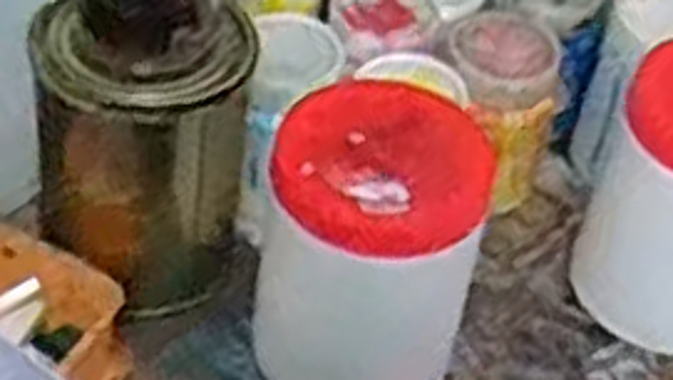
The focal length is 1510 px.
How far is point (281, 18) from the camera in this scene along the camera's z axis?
818mm

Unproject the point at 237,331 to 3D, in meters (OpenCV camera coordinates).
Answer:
(-0.052, 0.073, 0.782)

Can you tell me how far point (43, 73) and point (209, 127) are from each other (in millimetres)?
83

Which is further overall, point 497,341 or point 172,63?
point 497,341

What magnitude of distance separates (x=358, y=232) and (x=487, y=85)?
6.44 inches

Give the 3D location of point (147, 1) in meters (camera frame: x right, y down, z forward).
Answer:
(-0.086, -0.086, 0.686)

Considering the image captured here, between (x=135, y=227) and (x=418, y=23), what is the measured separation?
0.19 meters

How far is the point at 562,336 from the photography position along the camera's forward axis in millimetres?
804

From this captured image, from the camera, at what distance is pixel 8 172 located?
31.16 inches

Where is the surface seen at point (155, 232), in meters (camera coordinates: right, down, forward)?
(-0.094, 0.022, 0.783)

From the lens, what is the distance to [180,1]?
67.9 centimetres

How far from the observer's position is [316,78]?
2.620 ft

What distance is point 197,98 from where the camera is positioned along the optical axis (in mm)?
706

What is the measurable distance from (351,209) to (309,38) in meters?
0.18

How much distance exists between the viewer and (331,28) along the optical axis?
0.82 m

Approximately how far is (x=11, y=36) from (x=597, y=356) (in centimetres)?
34.5

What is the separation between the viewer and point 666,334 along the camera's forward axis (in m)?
0.81

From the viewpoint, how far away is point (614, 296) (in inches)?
32.16

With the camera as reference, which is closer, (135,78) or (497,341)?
(135,78)

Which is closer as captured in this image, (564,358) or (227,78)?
(227,78)

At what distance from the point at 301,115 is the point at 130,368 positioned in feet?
0.51
